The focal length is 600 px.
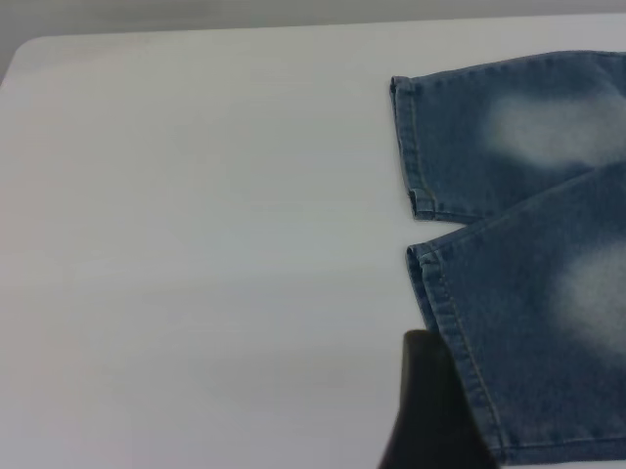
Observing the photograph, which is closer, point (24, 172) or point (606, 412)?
point (606, 412)

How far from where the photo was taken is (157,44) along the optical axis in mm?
694

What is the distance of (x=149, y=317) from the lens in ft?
1.56

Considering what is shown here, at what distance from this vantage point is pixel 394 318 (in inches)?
18.51

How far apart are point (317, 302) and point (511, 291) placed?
0.501 ft

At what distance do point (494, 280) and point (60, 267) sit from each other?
0.36 metres

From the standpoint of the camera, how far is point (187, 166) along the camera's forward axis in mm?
575

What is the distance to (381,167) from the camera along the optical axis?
1.869 feet

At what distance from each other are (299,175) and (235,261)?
0.11 meters

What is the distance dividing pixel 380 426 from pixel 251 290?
0.490 ft

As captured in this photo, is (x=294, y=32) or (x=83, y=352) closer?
(x=83, y=352)

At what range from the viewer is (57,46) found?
2.279ft

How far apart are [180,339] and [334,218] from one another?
169mm

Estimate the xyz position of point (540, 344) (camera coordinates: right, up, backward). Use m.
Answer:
(0.163, -0.076, -0.446)

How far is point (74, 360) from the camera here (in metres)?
0.45

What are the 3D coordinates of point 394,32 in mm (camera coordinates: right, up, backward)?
(87, 242, -698)

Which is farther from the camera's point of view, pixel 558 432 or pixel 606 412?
pixel 558 432

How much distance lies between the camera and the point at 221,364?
1.477 ft

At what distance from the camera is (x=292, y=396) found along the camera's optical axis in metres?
0.43

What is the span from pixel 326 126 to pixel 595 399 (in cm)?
34.7

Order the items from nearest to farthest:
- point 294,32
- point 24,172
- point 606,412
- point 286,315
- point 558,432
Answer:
point 606,412 < point 558,432 < point 286,315 < point 24,172 < point 294,32

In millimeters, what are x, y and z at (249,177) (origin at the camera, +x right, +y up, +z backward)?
(-66, 61, -567)

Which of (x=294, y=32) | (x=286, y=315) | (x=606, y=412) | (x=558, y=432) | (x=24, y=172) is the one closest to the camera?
(x=606, y=412)
